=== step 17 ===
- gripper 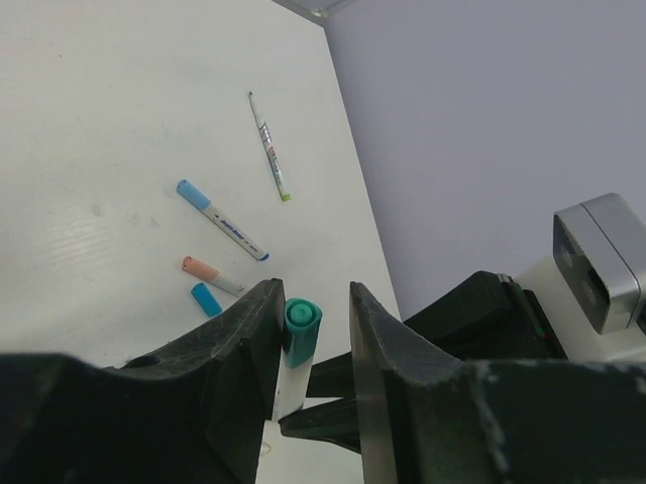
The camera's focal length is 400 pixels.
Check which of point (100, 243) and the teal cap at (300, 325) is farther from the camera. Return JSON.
{"estimate": "point (100, 243)"}
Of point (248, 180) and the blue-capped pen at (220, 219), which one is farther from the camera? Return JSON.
{"estimate": "point (248, 180)"}
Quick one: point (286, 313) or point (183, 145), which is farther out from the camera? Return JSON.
{"estimate": "point (183, 145)"}
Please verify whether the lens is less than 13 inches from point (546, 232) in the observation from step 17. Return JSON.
{"estimate": false}
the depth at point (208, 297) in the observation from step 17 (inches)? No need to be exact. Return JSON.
{"estimate_in": 13}
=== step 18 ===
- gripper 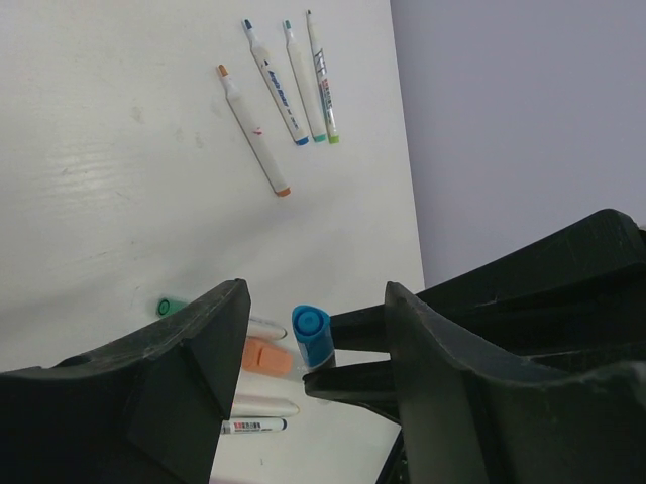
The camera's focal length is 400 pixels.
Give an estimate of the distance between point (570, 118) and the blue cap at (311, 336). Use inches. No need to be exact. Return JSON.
{"estimate_in": 25}
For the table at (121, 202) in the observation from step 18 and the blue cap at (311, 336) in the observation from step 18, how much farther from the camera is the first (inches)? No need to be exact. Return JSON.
{"estimate_in": 3}
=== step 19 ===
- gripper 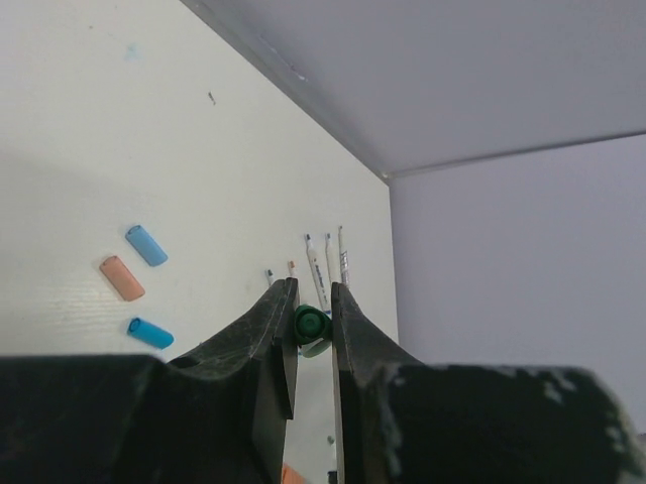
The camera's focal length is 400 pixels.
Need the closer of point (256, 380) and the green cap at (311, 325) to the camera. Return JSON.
{"estimate": "point (256, 380)"}
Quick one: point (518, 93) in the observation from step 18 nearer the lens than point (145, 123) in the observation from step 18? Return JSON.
{"estimate": false}
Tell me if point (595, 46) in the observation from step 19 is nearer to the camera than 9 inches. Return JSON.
{"estimate": false}
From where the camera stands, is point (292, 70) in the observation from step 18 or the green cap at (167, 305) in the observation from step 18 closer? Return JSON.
{"estimate": "green cap at (167, 305) in the observation from step 18"}
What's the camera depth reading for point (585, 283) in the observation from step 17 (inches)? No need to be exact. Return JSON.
{"estimate_in": 6}
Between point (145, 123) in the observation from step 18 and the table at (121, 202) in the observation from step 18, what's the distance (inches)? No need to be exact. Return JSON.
{"estimate_in": 2}
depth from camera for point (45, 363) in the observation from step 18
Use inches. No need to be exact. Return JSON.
{"estimate_in": 7}
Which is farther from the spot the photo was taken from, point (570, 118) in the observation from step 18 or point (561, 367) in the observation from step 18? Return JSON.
{"estimate": "point (570, 118) in the observation from step 18"}
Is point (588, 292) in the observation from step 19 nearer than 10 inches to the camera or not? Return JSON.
{"estimate": false}
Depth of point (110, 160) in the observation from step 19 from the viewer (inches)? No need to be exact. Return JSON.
{"estimate_in": 10}
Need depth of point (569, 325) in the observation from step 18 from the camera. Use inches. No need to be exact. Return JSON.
{"estimate_in": 5}
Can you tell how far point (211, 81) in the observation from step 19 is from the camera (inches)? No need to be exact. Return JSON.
{"estimate_in": 14}
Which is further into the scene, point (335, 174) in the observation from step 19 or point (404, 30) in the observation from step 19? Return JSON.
{"estimate": "point (335, 174) in the observation from step 19"}
